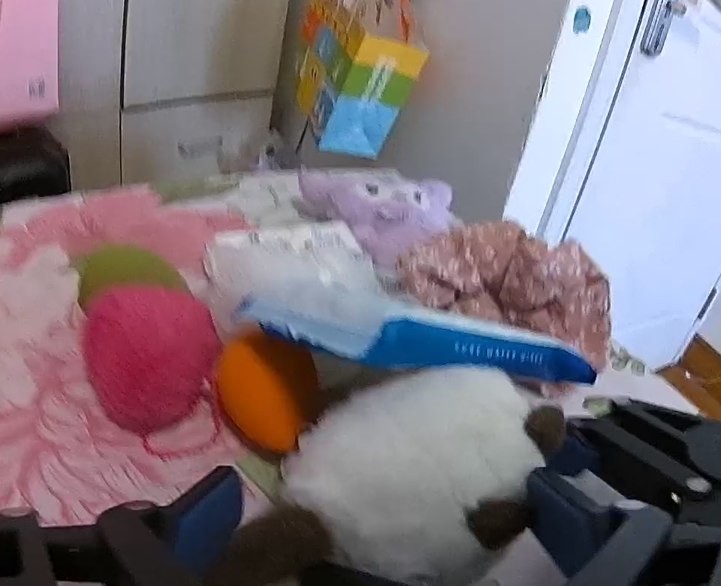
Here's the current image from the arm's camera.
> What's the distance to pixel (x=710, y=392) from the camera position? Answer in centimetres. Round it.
About 140 centimetres.
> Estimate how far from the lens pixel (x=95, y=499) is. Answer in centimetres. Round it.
About 17 centimetres.
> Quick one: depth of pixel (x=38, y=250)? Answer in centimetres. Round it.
About 29 centimetres.
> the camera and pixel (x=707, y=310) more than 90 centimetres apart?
Yes.
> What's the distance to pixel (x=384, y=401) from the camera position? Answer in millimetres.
About 155 millimetres.
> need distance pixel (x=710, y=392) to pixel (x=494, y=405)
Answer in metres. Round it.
About 1.61 metres.
